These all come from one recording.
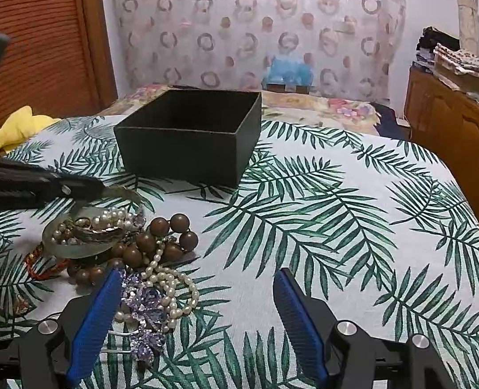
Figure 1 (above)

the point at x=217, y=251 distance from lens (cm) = 19.9
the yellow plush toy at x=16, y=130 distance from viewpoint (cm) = 56.2
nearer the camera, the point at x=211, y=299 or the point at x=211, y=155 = point at x=211, y=299
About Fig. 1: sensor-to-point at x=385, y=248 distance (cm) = 19.7
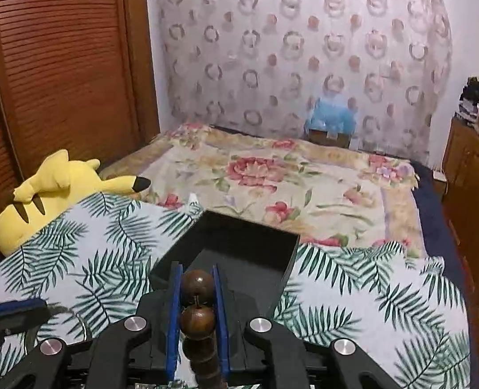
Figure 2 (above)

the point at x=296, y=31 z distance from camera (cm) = 171.4
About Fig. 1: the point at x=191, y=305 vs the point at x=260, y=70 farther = point at x=260, y=70
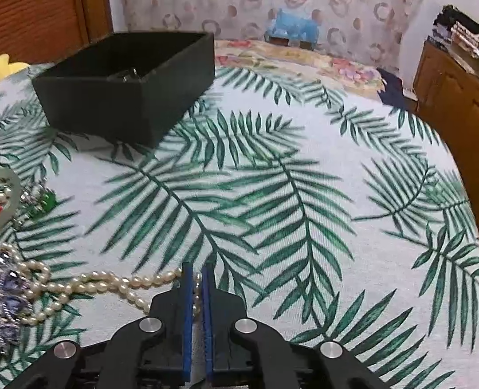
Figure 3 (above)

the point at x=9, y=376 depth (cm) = 7.7
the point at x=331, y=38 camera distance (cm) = 167.3
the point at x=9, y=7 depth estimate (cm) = 58.2
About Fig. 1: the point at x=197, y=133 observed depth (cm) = 23.0
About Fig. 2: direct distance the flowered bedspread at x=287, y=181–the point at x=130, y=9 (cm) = 117.9
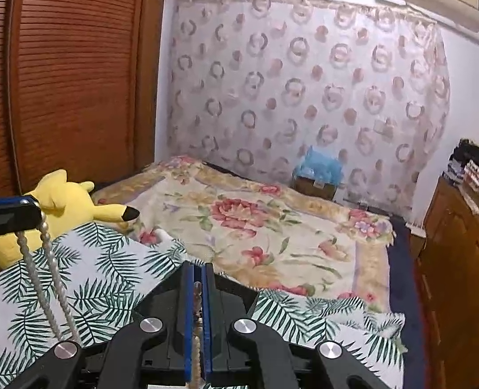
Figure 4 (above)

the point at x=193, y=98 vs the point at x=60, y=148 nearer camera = point at x=60, y=148
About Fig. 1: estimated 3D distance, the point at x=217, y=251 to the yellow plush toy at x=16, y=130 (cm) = 73.6
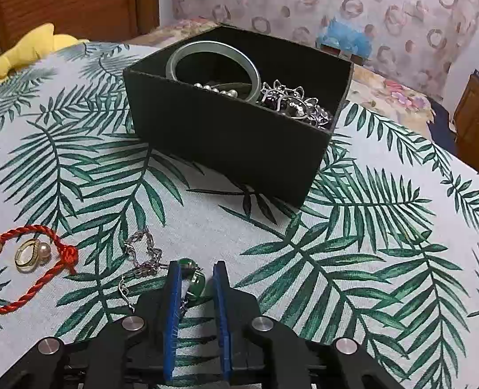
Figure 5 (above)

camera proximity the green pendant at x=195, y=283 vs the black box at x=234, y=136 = green pendant
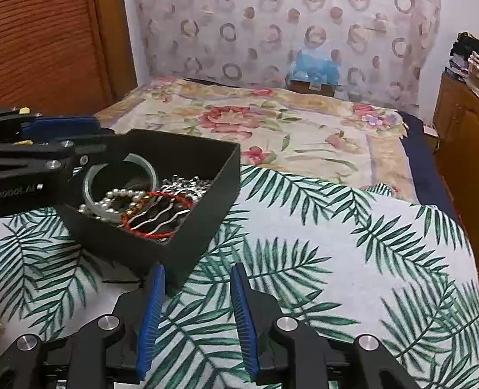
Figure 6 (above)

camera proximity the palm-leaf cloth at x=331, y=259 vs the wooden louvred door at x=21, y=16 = palm-leaf cloth
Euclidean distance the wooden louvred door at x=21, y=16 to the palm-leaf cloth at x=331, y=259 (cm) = 124.6
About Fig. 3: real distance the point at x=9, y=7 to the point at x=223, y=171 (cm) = 119.3
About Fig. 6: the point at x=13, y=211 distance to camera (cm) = 8.0
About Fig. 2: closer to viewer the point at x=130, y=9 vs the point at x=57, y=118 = point at x=57, y=118
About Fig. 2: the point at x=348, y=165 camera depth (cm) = 125.1
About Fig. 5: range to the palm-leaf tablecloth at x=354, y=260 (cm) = 14.4
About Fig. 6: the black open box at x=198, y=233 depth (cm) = 20.2
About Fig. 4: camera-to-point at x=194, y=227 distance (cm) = 110.3
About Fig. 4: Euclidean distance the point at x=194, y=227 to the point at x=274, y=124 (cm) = 130.5
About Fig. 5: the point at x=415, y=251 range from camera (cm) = 15.3
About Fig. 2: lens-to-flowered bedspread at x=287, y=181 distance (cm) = 113.4
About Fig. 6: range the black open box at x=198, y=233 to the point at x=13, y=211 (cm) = 13.7
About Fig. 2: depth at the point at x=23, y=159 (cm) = 78.1
